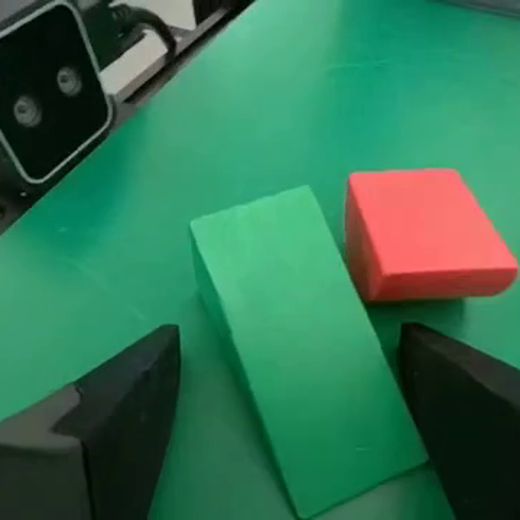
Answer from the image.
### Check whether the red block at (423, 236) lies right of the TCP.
Yes.

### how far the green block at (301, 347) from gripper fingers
Approximately 14 millimeters.

